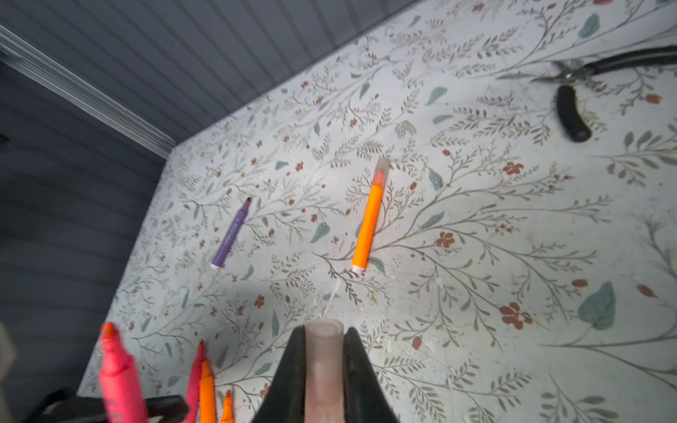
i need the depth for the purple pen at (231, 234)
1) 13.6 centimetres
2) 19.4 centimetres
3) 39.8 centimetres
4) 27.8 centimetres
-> 3
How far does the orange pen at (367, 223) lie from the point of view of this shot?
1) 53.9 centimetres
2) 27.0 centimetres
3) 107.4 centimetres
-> 2
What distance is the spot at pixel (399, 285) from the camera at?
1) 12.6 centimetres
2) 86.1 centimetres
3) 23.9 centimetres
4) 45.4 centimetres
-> 3
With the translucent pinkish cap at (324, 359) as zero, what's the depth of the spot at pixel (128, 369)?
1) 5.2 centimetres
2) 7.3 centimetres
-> 1
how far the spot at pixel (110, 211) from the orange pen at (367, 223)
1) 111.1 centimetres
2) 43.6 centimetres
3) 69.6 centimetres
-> 3
